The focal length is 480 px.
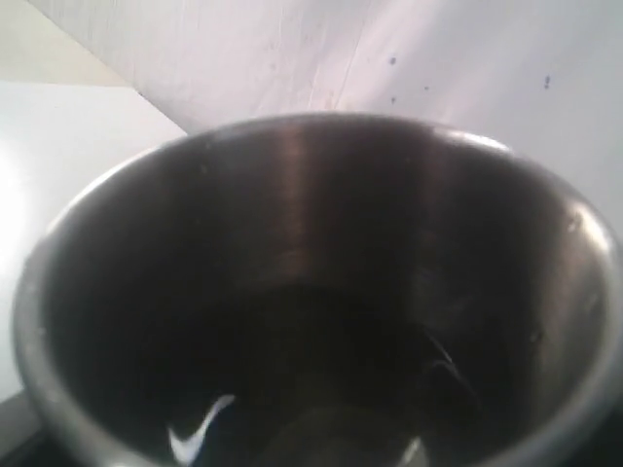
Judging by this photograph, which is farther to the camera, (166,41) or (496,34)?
(166,41)

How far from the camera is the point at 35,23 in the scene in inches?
50.92

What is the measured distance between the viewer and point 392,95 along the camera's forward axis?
536mm

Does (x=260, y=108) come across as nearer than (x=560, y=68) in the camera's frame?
No

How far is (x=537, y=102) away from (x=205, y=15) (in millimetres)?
583

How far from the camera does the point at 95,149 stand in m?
0.698

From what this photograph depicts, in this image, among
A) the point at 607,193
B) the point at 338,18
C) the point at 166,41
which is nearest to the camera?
the point at 607,193

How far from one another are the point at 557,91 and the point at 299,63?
0.347 metres

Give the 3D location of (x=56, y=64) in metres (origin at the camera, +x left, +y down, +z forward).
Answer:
(0.565, -0.325, 1.024)

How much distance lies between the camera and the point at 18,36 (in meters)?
1.140

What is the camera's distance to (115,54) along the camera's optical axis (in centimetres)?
105.6

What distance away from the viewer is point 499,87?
439mm

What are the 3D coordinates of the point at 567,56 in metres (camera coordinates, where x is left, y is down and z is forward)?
(-0.201, -0.130, 0.394)

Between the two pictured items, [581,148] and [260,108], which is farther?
[260,108]

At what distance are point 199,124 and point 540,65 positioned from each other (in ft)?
1.964

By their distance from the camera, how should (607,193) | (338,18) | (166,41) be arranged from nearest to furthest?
(607,193) → (338,18) → (166,41)

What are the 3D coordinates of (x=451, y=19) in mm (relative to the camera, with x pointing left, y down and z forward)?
(-128, -191, 469)

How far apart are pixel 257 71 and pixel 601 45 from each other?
468 mm

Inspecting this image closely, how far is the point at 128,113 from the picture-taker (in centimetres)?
87.3

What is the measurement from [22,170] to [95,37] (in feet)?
2.155

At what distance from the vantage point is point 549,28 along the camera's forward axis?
0.402 m

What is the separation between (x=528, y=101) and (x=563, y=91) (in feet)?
0.096

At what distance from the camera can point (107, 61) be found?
1.087 metres
